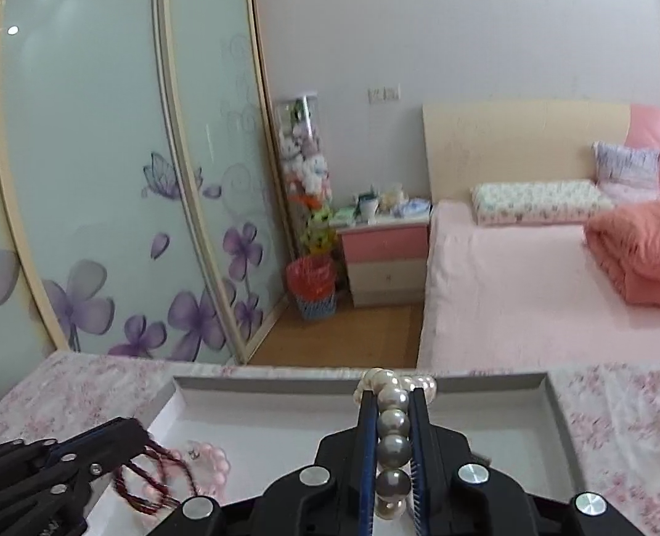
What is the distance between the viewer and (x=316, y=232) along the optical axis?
210.9 cm

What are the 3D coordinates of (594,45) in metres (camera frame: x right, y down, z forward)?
(1.377, -1.309, 1.460)

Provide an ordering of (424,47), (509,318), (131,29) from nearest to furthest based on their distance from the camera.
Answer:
(509,318) → (131,29) → (424,47)

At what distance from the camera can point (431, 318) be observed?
1.02m

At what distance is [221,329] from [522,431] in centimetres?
159.1

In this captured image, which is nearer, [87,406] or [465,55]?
[87,406]

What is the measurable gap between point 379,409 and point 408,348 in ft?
5.18

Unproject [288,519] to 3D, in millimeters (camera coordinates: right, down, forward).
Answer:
(-10, 48, 61)

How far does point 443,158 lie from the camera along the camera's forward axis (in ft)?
6.30

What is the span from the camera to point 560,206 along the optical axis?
1.43 meters

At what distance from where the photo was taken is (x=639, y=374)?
238mm

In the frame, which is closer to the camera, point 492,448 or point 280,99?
point 492,448

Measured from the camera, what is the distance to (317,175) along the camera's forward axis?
205.0cm

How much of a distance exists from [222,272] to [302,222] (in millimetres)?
681

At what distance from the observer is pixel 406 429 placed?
0.10 meters

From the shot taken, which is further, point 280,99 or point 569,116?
point 280,99

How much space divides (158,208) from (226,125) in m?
0.64

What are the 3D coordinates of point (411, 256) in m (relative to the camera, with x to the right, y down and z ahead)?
(0.407, -0.059, 1.873)

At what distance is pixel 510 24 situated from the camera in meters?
1.59

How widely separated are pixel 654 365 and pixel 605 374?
2.17 inches

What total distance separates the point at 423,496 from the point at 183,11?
1.91 meters

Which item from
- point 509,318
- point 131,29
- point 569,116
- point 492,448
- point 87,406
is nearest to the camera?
point 492,448

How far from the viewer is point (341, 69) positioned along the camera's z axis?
1.96 metres
